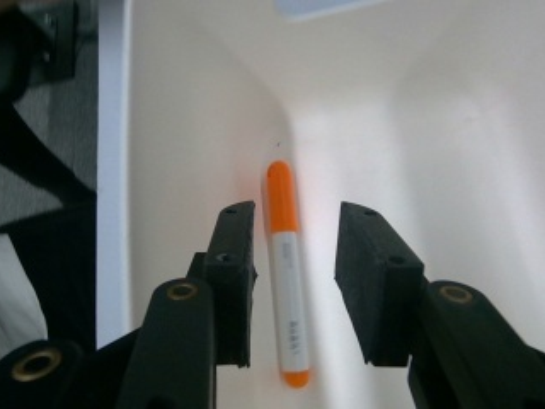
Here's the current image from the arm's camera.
depth reading for the orange-capped white marker @ (286, 282)	21.8 centimetres.
depth of the point at (286, 246)	22.4 centimetres.
camera-to-point at (384, 355) distance	7.8 centimetres.
